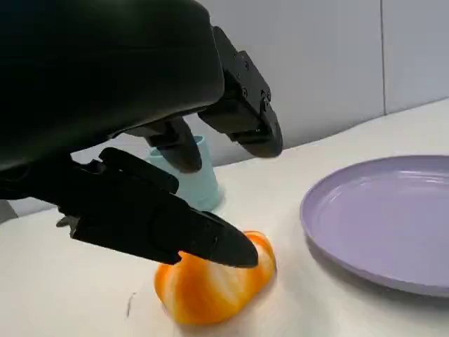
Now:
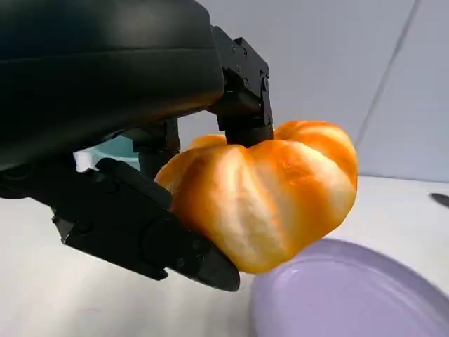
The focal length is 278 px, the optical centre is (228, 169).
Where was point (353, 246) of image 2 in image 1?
[385, 160]
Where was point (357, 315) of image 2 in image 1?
[399, 210]
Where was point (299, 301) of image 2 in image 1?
[341, 215]
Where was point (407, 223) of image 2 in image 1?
out of view
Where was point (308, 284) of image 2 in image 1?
[348, 202]
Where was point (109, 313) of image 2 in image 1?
hidden
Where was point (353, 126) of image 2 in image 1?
[361, 67]
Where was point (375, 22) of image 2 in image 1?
out of view
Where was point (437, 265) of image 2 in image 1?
out of view
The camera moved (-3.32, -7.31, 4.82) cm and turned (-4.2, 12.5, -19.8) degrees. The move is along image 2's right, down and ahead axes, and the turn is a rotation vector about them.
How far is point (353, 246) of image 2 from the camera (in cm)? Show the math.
Match in image 1: (385, 160)
Lens distortion: small
Without the rotation = (385, 160) rotated by (4.2, -12.5, 19.8) degrees = (311, 181)
Parallax in y = 181 - 246 = -65 px
Pixels from centre = 181 - 169 = 12 px
Depth = (focal length × move down - pixels from centre × move ahead) / parallax = (278 × (-7.31) - 12 × 4.82) / (-65) = (-2032.18 - 57.84) / (-65) = -2090.02 / (-65) = 32.2 cm
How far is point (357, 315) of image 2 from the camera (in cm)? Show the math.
Match in image 1: (399, 210)
Lens distortion: small
Without the rotation = (399, 210) rotated by (4.2, -12.5, 19.8) degrees = (306, 227)
Parallax in y = 227 - 315 = -88 px
Pixels from centre = 227 - 169 = 58 px
Depth = (focal length × move down - pixels from centre × move ahead) / parallax = (278 × (-7.31) - 58 × 4.82) / (-88) = (-2032.18 - 279.56) / (-88) = -2311.74 / (-88) = 26.3 cm
